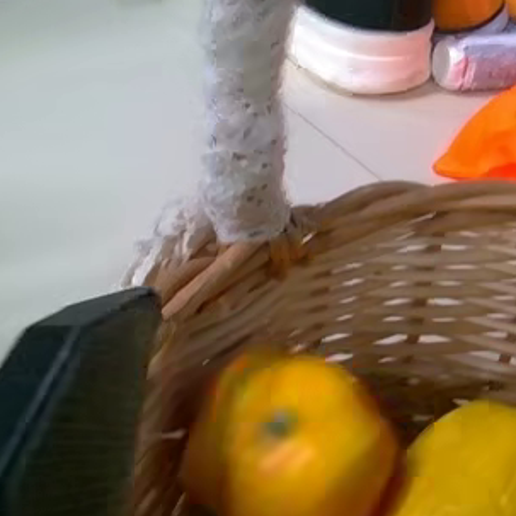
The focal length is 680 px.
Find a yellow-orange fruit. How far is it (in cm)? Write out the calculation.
Position in the image: (286, 462)
Edge pixels: (197, 412), (378, 503)
Size in pixels = √((378 − 197)² + (503 − 412)²) = 203 px
Actual size ≈ 5.1 cm
Distance = focal length × actual size / size in pixels = 680 × 5.1 / 203 = 17.1 cm
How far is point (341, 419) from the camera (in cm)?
16.1
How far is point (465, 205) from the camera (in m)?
0.19
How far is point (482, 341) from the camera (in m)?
0.22
